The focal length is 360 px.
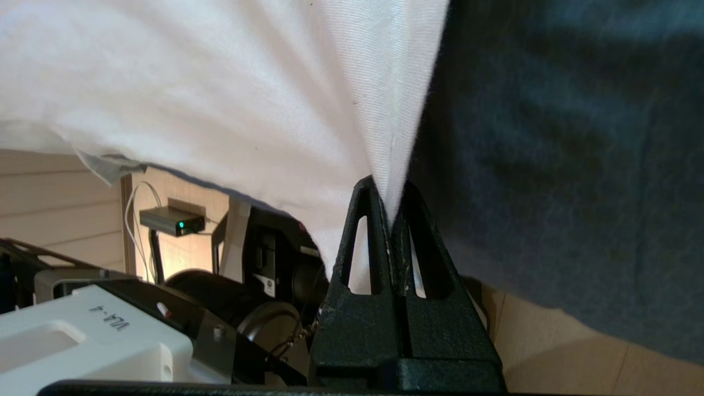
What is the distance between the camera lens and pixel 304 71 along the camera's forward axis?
0.451ft

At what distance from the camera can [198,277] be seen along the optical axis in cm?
47.9

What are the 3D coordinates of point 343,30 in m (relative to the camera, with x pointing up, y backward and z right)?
(0.051, -0.106, -0.004)

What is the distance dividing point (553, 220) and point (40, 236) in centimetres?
164.5

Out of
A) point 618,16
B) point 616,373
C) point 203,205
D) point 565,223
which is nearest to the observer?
point 618,16

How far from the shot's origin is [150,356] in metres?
0.305

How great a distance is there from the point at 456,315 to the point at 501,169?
0.207ft

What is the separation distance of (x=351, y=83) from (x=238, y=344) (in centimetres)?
28.9

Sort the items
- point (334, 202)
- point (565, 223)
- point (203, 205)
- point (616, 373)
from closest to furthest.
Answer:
point (565, 223), point (334, 202), point (616, 373), point (203, 205)

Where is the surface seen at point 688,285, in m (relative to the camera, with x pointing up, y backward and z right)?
(-0.026, -0.104, 0.100)

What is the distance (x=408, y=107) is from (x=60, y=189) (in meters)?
1.595

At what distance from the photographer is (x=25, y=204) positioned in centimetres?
118.5

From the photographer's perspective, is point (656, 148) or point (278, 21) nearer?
point (656, 148)

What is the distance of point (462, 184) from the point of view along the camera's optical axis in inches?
5.24

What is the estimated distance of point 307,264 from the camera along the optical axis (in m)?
0.668

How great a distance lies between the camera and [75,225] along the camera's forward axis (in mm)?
1329

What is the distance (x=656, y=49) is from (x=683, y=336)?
92 millimetres

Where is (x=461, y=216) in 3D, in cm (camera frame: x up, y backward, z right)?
(-0.7, -14.1, 4.3)

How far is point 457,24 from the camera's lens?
11.3 cm

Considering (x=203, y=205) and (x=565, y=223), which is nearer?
(x=565, y=223)

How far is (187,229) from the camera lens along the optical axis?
1.196m

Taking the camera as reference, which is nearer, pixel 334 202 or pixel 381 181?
pixel 381 181

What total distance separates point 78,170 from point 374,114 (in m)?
1.588
